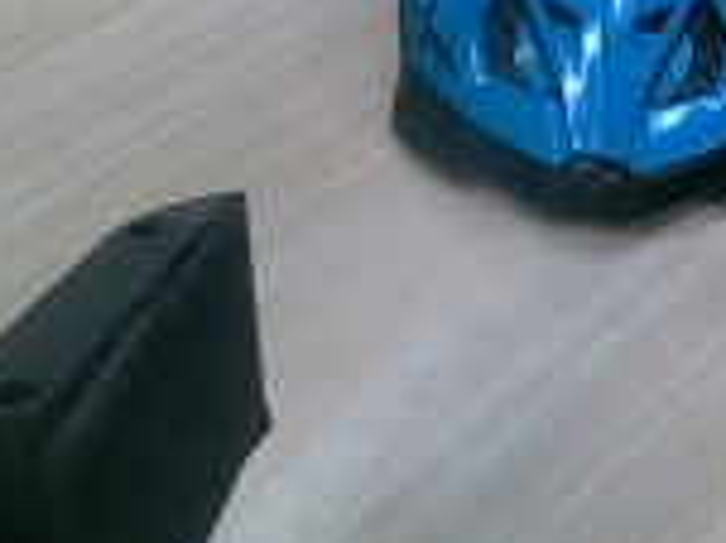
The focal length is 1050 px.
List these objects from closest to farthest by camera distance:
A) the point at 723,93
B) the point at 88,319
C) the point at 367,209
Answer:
the point at 88,319 → the point at 723,93 → the point at 367,209

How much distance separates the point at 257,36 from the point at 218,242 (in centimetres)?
10.1

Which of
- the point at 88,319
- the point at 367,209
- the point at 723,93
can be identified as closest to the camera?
the point at 88,319

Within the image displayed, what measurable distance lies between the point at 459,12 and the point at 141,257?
85mm

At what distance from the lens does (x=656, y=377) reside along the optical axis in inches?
6.22

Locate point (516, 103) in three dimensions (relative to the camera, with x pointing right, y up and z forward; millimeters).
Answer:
(24, 26, 157)

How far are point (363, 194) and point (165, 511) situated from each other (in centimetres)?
9.6

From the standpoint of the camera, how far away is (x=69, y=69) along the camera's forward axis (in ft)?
0.62

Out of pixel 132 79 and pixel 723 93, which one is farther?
pixel 132 79

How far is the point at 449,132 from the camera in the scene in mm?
163

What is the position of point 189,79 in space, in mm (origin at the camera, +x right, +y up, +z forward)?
(-29, 34, 186)

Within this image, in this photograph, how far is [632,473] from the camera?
153mm

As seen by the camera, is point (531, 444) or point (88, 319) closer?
point (88, 319)

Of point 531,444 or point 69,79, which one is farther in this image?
point 69,79

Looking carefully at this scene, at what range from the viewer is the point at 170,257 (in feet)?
0.29

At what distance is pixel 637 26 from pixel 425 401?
0.07 metres

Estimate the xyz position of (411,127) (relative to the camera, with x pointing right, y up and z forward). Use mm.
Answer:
(8, 23, 169)

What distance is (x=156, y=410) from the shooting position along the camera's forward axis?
8.4 centimetres

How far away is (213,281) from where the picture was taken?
0.09 metres

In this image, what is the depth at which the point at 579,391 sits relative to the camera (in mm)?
158

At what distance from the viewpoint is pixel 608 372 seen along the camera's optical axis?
159 mm

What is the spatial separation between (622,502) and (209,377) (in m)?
0.08

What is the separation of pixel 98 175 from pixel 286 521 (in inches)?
2.59
